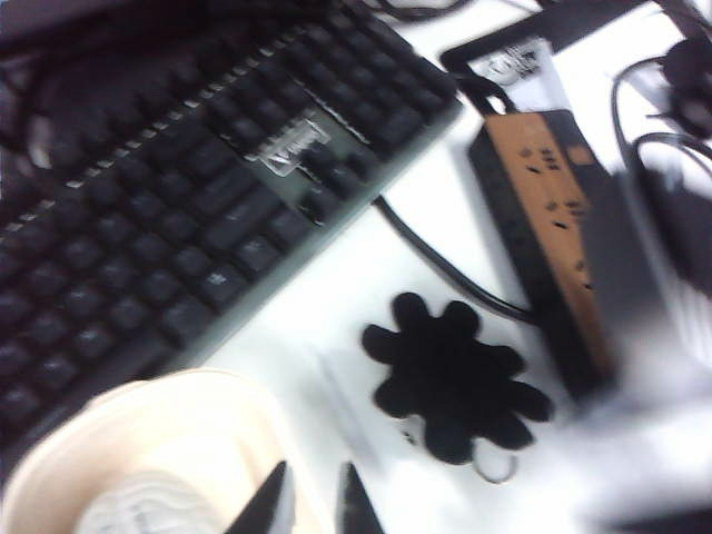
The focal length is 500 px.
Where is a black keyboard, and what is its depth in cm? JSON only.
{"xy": [167, 223], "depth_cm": 26.1}
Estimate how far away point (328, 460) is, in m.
0.26
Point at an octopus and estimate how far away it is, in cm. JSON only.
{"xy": [452, 377], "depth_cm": 24.0}
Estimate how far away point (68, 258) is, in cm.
24.5
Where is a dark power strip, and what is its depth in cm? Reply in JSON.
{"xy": [555, 223], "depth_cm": 30.8}
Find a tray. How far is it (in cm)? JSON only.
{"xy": [100, 433], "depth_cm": 21.7}
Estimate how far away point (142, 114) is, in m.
0.28
